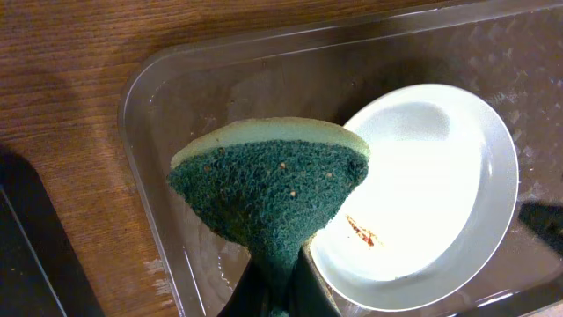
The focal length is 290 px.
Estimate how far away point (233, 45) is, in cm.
19.4
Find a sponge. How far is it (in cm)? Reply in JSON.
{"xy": [265, 176], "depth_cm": 7.6}
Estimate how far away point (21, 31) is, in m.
0.172
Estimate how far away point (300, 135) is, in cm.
7.7
